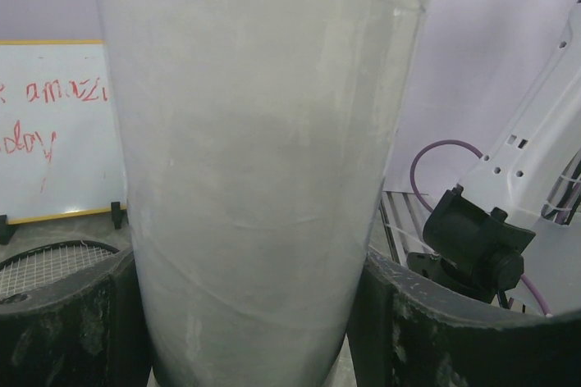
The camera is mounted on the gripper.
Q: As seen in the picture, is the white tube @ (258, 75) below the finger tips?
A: No.
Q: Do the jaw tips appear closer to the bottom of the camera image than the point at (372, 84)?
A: Yes.
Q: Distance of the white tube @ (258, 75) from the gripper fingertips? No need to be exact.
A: Estimated at 10cm.
